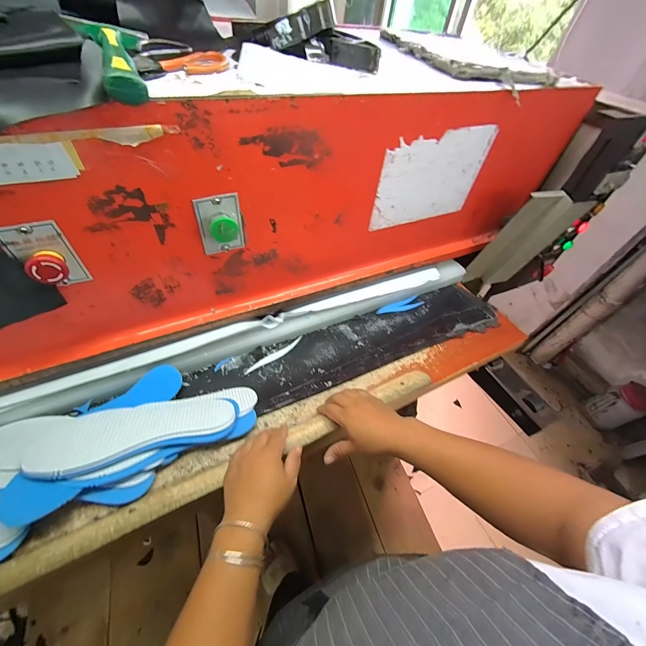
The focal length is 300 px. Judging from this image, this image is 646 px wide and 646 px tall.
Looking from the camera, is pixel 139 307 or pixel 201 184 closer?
pixel 201 184

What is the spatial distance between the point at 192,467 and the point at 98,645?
0.97m

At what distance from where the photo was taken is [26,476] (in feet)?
1.28

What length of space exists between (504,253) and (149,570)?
148.4 cm

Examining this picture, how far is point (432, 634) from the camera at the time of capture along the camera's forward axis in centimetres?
18.7

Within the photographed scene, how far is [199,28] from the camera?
1.722ft

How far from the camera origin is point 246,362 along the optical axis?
1.950 ft

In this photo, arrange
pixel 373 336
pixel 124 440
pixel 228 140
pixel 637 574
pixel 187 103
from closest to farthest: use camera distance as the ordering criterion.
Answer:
1. pixel 637 574
2. pixel 187 103
3. pixel 228 140
4. pixel 124 440
5. pixel 373 336

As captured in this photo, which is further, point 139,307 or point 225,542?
point 139,307

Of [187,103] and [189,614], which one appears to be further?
[187,103]

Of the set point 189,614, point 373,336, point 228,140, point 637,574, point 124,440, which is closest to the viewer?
point 637,574

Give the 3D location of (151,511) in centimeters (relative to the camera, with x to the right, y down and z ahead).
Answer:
(-21.9, 24.0, 38.3)

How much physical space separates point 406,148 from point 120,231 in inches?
17.29

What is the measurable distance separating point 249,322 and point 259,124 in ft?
1.08

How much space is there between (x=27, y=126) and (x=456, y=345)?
712mm

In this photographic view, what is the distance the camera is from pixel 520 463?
352mm

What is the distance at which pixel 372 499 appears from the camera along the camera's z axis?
3.981ft

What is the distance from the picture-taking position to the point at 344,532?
3.797 feet

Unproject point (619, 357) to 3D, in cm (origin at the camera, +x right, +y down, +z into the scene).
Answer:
(158.8, 18.2, 161.2)

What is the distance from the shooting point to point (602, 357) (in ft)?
5.49

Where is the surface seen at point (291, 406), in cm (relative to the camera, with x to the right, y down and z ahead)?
(-5.5, 14.8, 53.0)

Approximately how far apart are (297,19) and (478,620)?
68.5 cm

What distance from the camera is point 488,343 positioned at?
0.67 metres
